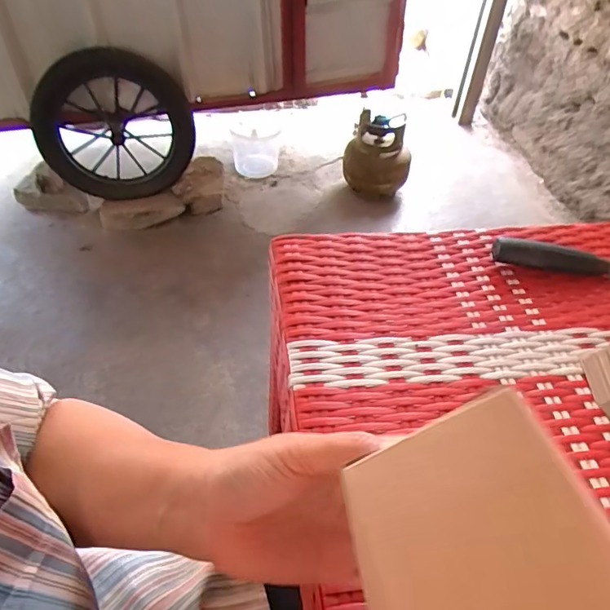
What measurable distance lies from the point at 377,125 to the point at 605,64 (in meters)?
0.806

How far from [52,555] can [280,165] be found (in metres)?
1.890

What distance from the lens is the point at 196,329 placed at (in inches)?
51.82

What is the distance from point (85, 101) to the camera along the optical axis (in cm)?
136.4

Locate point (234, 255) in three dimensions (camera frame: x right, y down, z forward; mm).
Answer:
(-223, -156, 1540)

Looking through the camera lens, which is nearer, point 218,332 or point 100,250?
point 218,332

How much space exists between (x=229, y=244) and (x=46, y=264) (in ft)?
1.889

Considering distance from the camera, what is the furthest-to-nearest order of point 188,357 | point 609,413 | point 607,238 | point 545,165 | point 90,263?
point 545,165 → point 90,263 → point 188,357 → point 607,238 → point 609,413

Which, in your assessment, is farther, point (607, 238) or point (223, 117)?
point (223, 117)

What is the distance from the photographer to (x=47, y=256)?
5.072 feet

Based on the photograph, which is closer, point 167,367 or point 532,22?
point 167,367

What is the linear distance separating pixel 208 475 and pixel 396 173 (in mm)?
1647

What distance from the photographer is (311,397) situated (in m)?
0.364

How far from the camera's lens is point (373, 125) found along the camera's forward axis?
1.673 meters

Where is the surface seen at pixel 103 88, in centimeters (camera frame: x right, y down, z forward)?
(-54.7, -58.9, 132.2)

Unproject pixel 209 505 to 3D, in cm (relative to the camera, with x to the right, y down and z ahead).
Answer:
(-4.8, 10.1, 24.6)

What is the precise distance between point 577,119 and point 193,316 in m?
1.623

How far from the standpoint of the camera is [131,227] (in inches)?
62.92

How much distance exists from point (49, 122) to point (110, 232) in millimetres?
358

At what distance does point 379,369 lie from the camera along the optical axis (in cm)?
38.5

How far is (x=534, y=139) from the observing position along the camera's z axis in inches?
80.89

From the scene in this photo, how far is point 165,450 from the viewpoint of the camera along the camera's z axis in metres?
0.299

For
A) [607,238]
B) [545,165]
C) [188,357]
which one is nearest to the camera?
[607,238]
